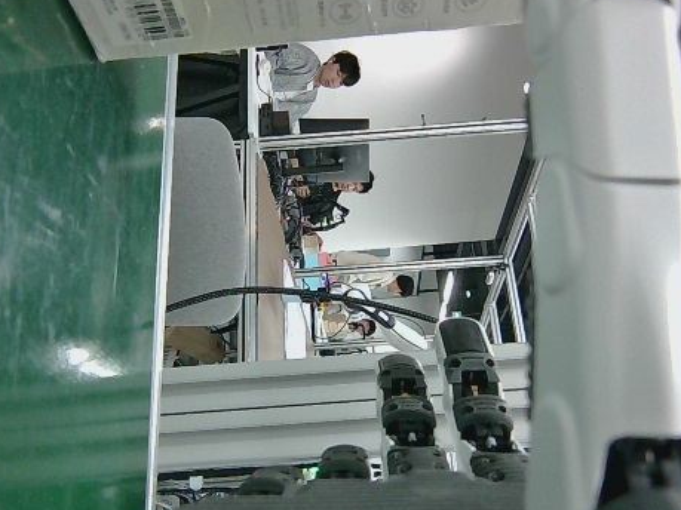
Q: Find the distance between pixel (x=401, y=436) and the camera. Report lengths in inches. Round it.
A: Approximately 9 inches.
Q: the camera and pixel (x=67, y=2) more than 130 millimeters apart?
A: yes
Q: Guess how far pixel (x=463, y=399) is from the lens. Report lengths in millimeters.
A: It's 228 millimeters away.
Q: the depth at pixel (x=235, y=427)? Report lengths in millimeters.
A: That's 419 millimeters.
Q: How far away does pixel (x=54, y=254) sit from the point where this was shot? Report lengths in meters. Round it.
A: Somewhere near 0.20 meters.
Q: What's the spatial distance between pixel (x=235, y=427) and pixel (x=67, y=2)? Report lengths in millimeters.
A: Roughly 270 millimeters in a straight line.
